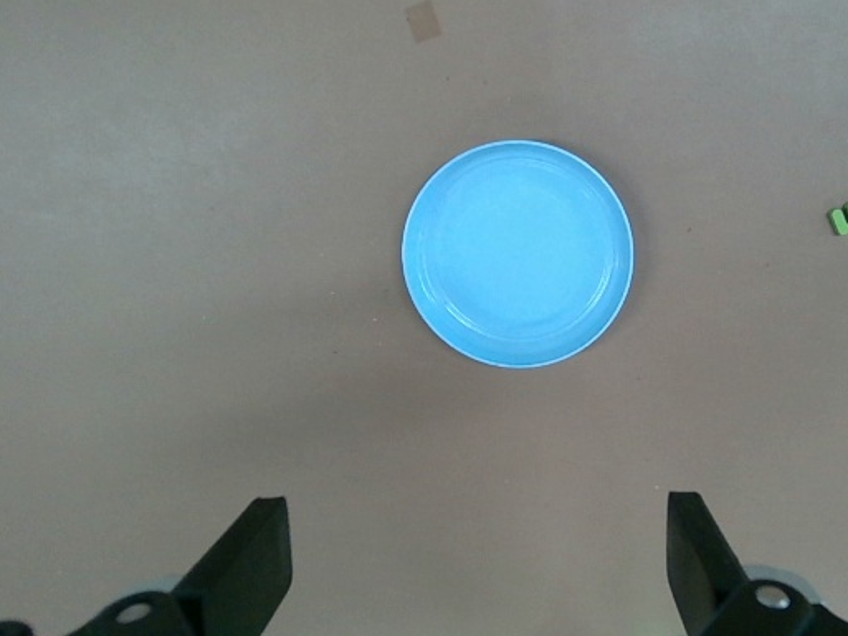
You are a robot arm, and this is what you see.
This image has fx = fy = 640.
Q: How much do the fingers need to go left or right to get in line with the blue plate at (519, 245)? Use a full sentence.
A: Taken left-right from the claw, the blue plate at (519, 245) is located 0.007 meters to the right.
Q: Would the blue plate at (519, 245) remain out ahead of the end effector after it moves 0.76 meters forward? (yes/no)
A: no
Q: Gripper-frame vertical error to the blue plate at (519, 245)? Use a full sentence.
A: Viewed through the wrist-mounted camera, the blue plate at (519, 245) is displaced vertically from the gripper's boresight by 0.047 meters up.
